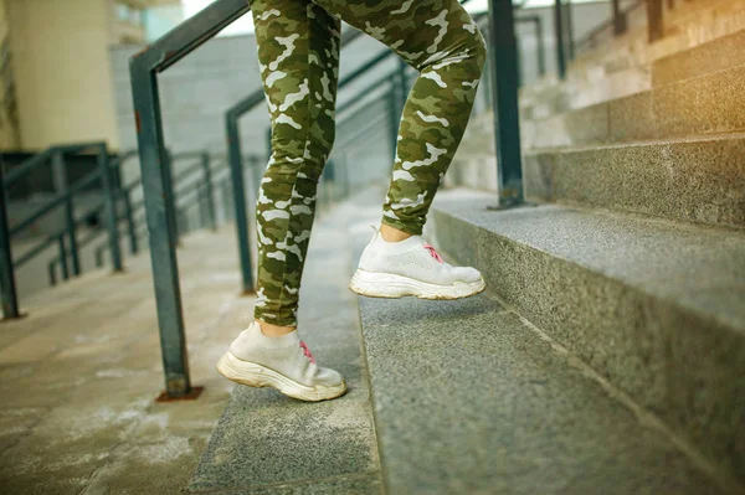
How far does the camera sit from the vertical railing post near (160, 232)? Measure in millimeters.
2074 mm.
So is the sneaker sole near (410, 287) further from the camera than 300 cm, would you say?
No.
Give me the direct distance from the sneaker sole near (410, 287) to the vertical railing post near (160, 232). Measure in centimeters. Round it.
63 cm.
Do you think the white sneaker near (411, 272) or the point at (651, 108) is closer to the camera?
The white sneaker near (411, 272).
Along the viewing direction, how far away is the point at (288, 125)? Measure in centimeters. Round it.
170 cm.
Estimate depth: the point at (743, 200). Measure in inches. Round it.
66 in.
